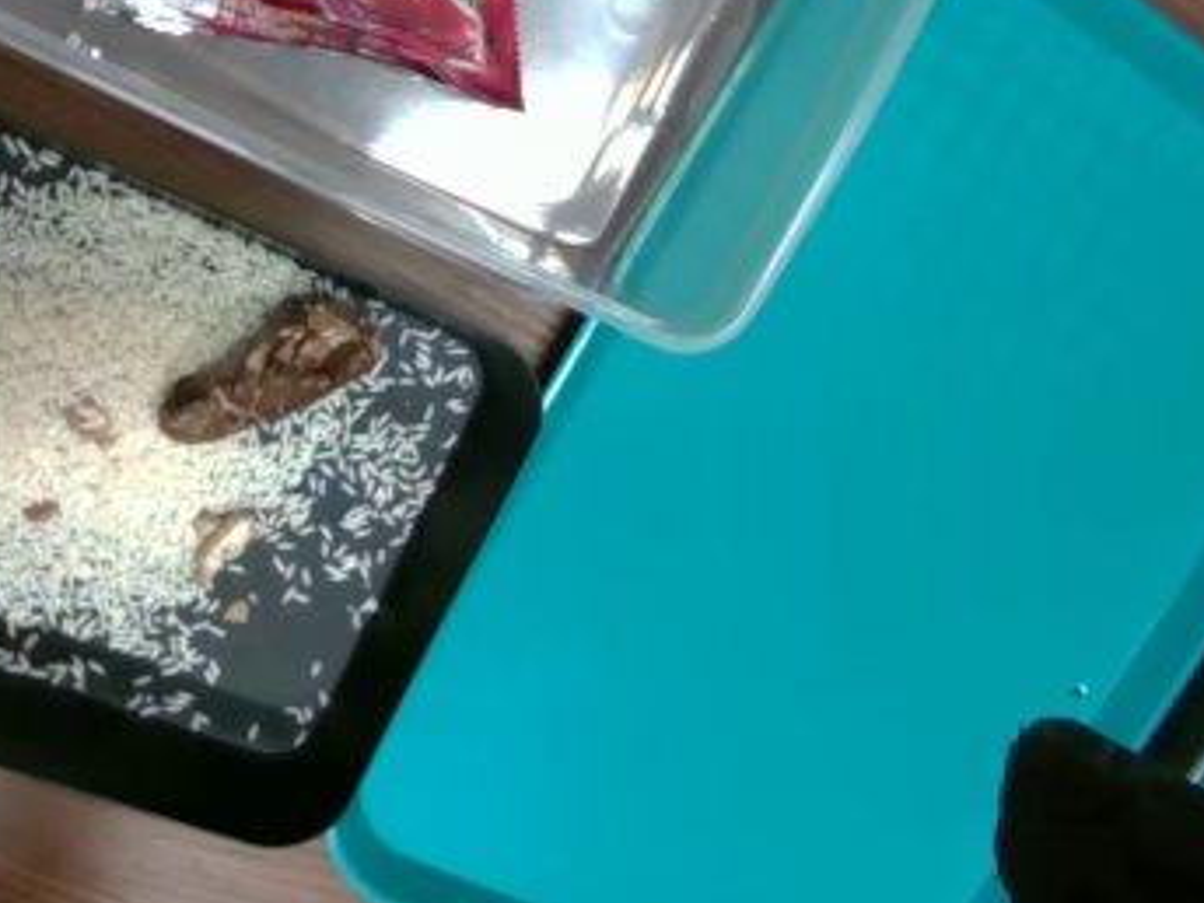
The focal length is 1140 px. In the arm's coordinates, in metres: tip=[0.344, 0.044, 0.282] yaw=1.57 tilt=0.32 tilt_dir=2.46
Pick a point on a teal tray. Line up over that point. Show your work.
Teal tray: at (890, 533)
Spot straight below the gripper: (278, 283)
Error right in the image ≈ 0.228 m
Error up in the image ≈ -0.100 m
Image right, in the arm's axes = (cos(yaw), sin(yaw)) = (cos(1.57), sin(1.57)) = (0.001, 1.000)
Image up, in the arm's axes = (-sin(yaw), cos(yaw)) = (-1.000, 0.001)
Move = error right × image right + error up × image up = 0.228 × (0.001, 1.000) + (-0.100) × (-1.000, 0.001) = (0.100, 0.228) m
Goal = tip + move = (0.344, 0.044) + (0.100, 0.228) = (0.444, 0.272) m
Distance to move = √(0.100² + 0.228²) = 0.249 m
Lined up before the move (within 0.02 m)? 0.249 ≥ 0.02, so no
